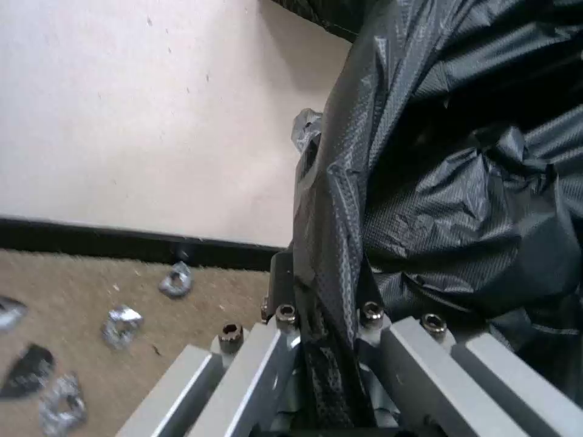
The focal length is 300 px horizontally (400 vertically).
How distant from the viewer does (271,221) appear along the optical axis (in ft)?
1.883

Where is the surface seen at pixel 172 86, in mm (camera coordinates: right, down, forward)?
(-165, -143, 413)

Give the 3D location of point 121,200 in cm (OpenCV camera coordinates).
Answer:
(-28.3, -2.7, 49.2)

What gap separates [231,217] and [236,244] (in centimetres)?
5.4

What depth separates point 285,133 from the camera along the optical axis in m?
0.482

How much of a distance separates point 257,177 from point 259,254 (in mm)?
141

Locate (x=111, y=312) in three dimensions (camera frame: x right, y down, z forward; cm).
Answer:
(-29.6, 11.3, 48.5)

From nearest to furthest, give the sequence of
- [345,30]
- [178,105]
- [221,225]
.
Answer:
[345,30], [178,105], [221,225]

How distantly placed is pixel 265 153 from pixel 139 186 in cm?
20.9

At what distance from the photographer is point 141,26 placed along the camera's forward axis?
0.369 meters

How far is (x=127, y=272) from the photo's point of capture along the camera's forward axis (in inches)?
21.23

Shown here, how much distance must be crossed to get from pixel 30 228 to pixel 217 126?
0.339 meters

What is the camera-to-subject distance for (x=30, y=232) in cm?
48.6

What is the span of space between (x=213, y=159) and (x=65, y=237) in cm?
27.8

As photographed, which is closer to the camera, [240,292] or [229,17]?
[229,17]

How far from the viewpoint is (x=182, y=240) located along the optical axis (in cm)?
55.6

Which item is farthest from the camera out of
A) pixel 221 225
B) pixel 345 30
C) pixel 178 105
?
pixel 221 225

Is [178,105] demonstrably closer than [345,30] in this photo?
No

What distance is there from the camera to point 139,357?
0.460 meters

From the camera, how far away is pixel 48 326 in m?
0.445

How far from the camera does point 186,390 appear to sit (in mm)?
77

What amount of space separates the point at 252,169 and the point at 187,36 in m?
0.182

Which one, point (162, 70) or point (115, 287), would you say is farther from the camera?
point (115, 287)
